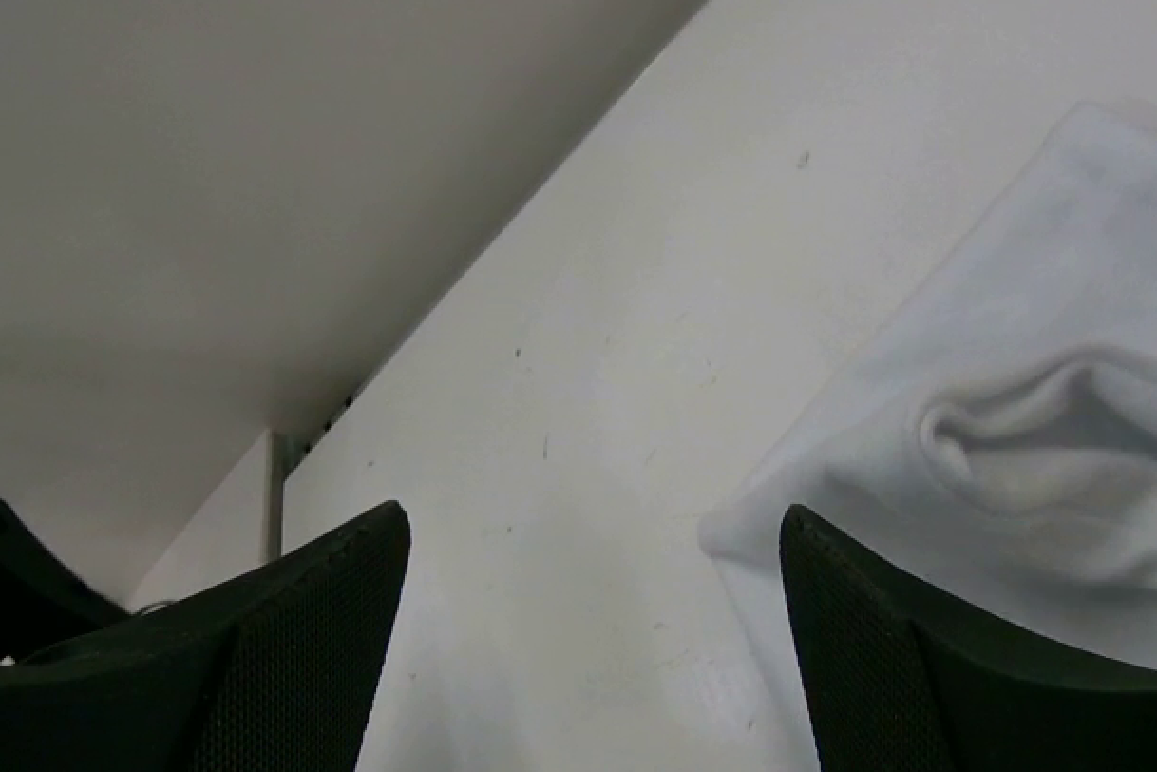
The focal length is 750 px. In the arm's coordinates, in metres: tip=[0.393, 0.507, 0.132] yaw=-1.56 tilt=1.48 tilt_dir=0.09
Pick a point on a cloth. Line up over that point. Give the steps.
Cloth: at (1011, 443)
Where the gripper would land: (844, 641)
Offset right in the image ≈ 0.061 m
Offset up in the image ≈ 0.038 m
Image right, in the arm's axes = (cos(yaw), sin(yaw)) = (cos(-1.56), sin(-1.56)) = (0.011, -1.000)
Image up, in the arm's axes = (-sin(yaw), cos(yaw)) = (1.000, 0.011)
Move = offset right × image right + offset up × image up = 0.061 × (0.011, -1.000) + 0.038 × (1.000, 0.011) = (0.039, -0.061) m
New position = tip + move = (0.393, 0.507) + (0.039, -0.061) = (0.432, 0.446) m
Length of the move = √(0.039² + (-0.061)²) = 0.072 m
Lined up already (within 0.02 m)? 0.072 ≥ 0.02, so no
